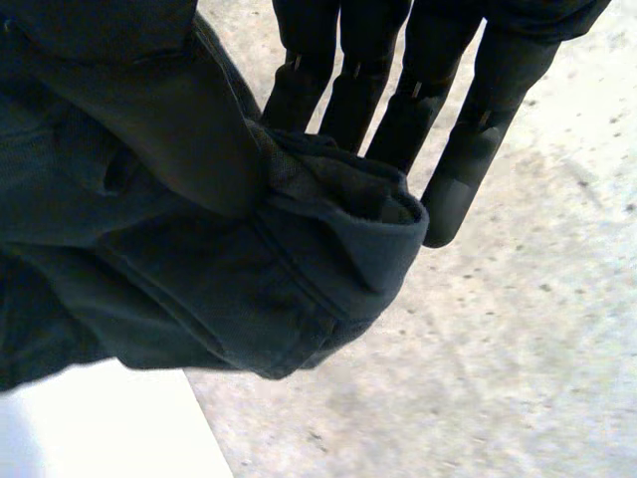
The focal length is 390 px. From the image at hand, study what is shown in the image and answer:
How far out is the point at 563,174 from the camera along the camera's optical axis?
1.665ft

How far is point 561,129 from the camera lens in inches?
20.43

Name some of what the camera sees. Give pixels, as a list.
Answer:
- thick hem [328, 250]

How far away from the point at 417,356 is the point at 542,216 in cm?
24.0

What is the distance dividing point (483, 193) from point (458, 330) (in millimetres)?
178

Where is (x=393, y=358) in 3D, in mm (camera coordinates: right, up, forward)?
(96, -150, 478)

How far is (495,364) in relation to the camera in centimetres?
47.0

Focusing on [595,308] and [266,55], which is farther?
[266,55]

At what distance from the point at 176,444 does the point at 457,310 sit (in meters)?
0.348

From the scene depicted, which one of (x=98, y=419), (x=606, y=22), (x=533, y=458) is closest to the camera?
(x=98, y=419)

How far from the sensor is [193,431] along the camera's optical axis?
431 mm

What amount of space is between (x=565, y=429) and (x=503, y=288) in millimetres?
174

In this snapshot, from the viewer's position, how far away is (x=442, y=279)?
49.2 cm

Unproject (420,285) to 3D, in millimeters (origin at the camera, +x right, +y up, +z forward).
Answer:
(132, -62, 492)

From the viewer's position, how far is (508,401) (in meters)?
0.461

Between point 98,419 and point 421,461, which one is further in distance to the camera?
point 421,461

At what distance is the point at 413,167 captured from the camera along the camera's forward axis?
0.520 metres

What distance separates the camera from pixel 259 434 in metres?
0.471
